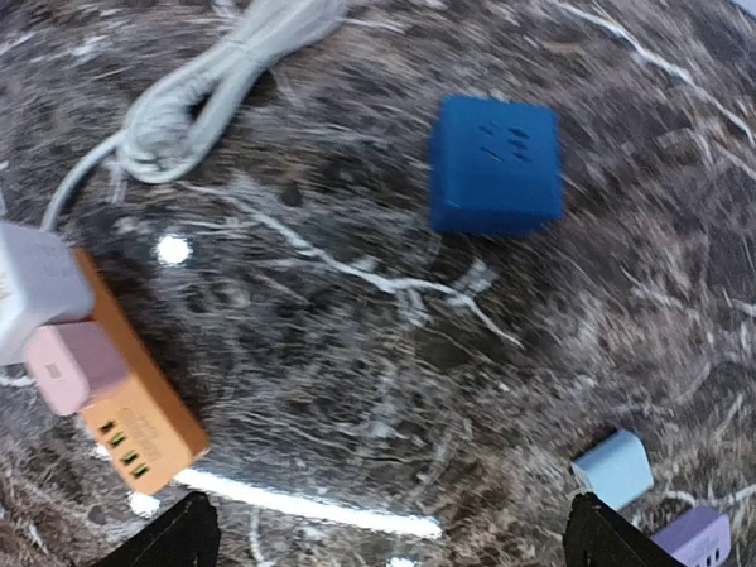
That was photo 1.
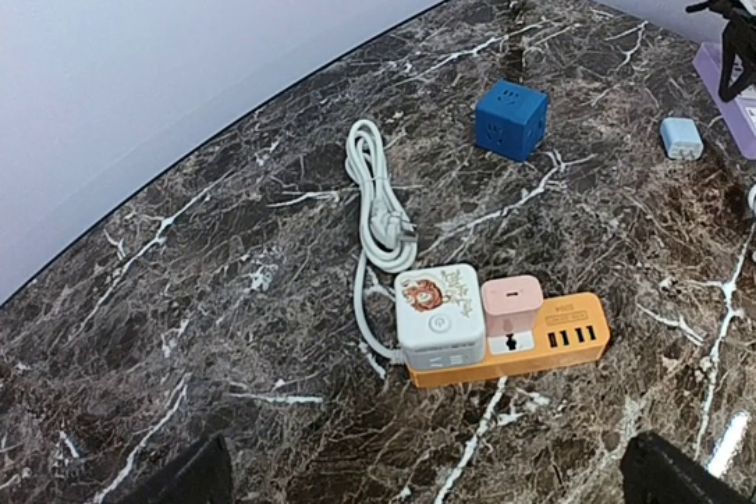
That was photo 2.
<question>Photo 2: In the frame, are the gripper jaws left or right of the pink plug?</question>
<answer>Left</answer>
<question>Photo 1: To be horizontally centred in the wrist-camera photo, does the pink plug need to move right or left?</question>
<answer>Right</answer>
